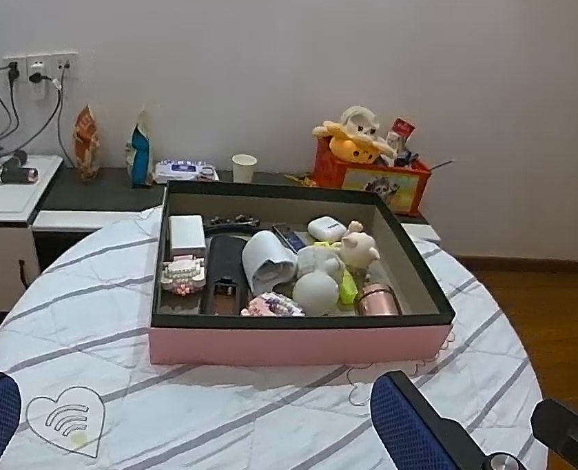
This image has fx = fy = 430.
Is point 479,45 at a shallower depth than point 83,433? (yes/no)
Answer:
no
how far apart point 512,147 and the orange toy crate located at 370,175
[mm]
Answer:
819
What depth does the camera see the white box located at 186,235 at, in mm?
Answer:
458
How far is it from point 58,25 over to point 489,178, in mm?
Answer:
1691
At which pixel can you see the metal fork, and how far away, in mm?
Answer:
not in the image
